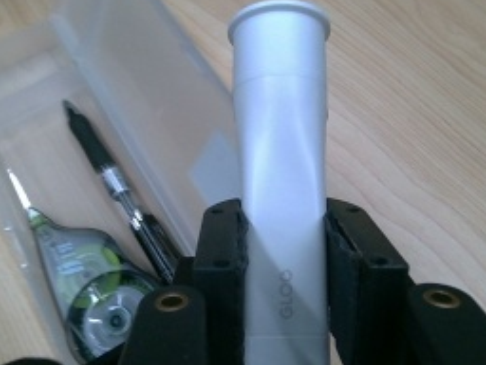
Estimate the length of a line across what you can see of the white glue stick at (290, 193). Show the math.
Actual size ≈ 1.8 cm
Endpoints: (243, 193), (323, 193)
Apparent size = 323 - 243 = 80 px
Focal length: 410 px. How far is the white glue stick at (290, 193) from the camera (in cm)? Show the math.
Distance from the camera = focal length · actual size / apparent size = 410 · 1.8 / 80 = 9.2 cm
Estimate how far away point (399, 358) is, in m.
0.074
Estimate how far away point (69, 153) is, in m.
0.237
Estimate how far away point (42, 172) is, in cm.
23.3
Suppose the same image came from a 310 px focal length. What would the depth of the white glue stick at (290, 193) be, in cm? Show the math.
Distance from the camera = focal length · actual size / apparent size = 310 · 1.8 / 80 = 7.0 cm
